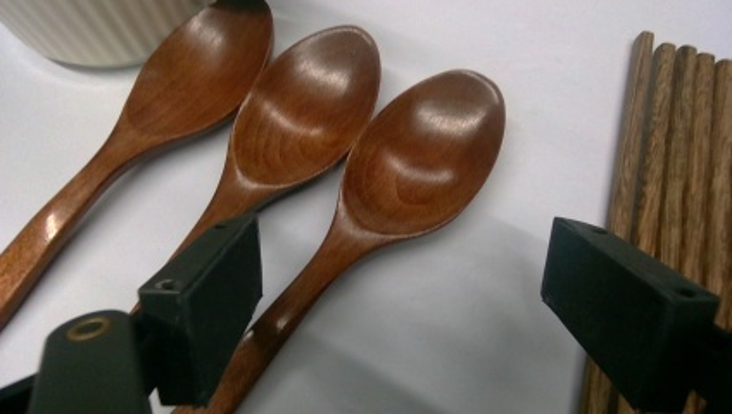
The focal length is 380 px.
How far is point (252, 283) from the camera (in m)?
0.085
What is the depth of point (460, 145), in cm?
12.1
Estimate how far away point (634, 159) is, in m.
0.132
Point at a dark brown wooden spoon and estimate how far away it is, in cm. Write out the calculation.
Location: (423, 156)
Edge pixels: (245, 336), (496, 86)
Apparent span = √((496 − 245)² + (336 − 86)²) = 354 px
Physical span ≈ 11.0 cm
Distance = focal length × physical span / apparent span = 380 × 11.0 / 354 = 11.8 cm
